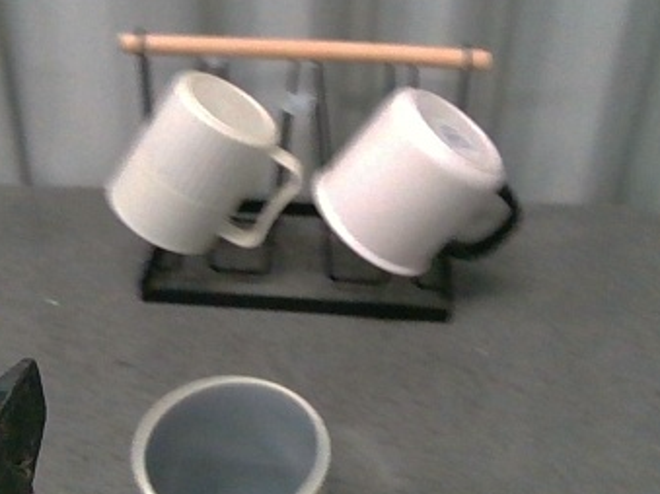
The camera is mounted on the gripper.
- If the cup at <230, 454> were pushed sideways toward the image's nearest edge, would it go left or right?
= left
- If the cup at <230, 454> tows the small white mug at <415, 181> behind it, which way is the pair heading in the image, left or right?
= left
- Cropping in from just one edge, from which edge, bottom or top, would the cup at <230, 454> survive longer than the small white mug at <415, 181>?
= top
